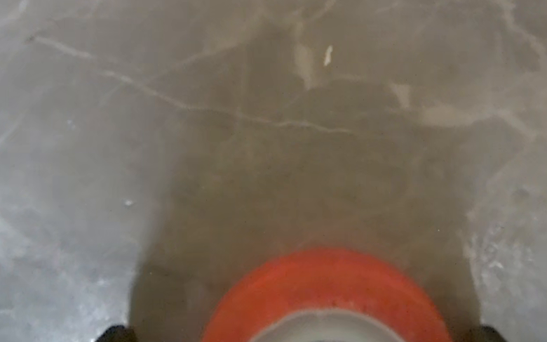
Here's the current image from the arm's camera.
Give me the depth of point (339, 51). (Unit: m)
0.085 metres
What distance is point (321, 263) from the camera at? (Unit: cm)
9.2 centimetres
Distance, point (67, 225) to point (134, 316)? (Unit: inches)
0.9 inches
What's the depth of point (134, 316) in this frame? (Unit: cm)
10.4 centimetres
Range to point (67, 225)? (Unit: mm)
100 millimetres
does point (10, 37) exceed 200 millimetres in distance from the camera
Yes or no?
no
